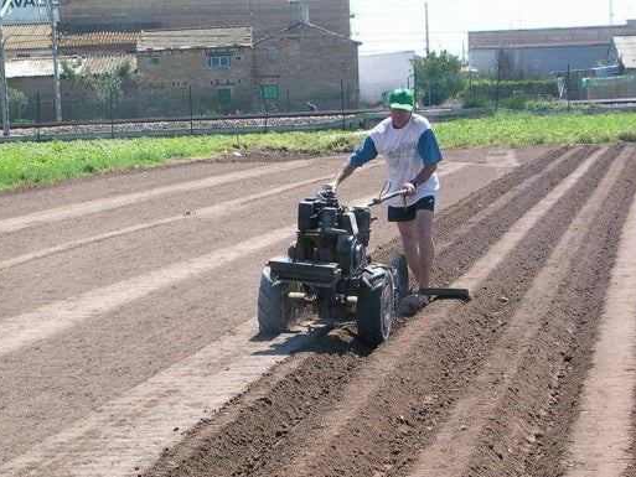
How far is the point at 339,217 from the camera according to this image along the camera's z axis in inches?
352

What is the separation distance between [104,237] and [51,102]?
176 ft

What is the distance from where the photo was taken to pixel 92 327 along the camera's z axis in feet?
33.3

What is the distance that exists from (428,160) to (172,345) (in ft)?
8.27

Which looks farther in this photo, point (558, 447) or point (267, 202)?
point (267, 202)

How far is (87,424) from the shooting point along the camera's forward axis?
23.6 ft

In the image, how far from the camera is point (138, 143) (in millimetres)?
42004

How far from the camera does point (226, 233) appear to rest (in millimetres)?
16467

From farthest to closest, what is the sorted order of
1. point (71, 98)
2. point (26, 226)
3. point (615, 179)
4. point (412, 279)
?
point (71, 98), point (615, 179), point (26, 226), point (412, 279)

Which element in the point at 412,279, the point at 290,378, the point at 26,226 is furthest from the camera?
the point at 26,226

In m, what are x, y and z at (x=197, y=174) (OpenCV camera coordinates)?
(-2.88, -1.54, 28.69)

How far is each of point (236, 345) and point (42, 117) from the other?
196ft

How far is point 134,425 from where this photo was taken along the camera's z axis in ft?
23.3

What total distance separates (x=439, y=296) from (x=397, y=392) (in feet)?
10.4

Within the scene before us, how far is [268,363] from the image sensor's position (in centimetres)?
859

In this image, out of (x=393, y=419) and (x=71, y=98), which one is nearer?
(x=393, y=419)

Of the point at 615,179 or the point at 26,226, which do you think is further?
the point at 615,179

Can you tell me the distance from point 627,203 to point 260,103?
5275 cm

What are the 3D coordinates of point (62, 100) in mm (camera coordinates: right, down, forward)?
(-14522, -7826, 68103)

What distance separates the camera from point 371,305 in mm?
8827

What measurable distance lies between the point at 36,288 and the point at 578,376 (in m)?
6.10

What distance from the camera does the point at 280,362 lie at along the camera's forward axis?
338 inches

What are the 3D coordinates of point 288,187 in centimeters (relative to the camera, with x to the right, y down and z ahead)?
(-60, -102, 2418)
